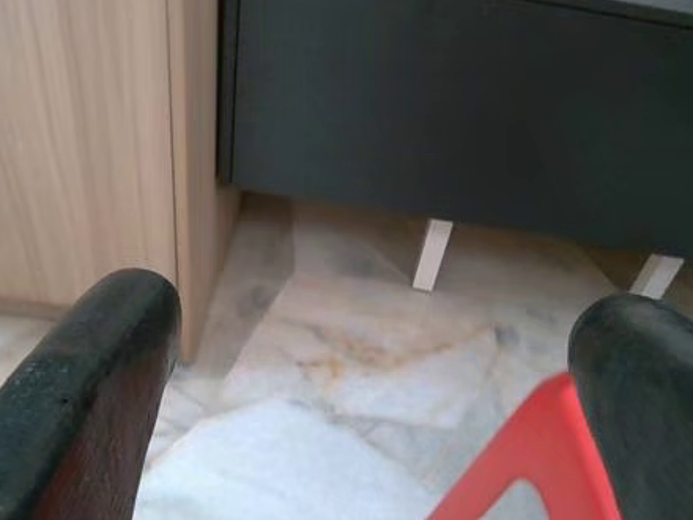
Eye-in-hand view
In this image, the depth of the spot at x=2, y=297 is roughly 34.7 inches.
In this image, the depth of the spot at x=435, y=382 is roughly 39.5 inches.
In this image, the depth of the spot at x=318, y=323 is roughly 41.9 inches.
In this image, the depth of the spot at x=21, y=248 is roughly 32.5 inches.
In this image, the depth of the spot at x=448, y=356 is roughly 41.3 inches.
